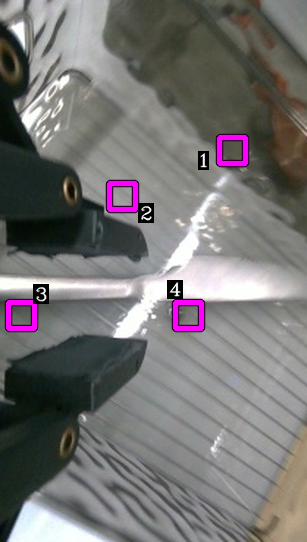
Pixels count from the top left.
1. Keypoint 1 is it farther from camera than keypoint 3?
Yep
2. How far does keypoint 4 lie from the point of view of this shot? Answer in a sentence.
Keypoint 4 has a depth from the camera of 18.1 cm.
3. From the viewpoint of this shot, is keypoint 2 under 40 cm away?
Yep
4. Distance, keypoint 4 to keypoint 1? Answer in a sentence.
A straight line from keypoint 4 to keypoint 1 would be 9.6 cm long.
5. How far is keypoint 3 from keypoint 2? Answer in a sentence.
A string stretched from keypoint 3 to keypoint 2 would measure 8.0 cm.
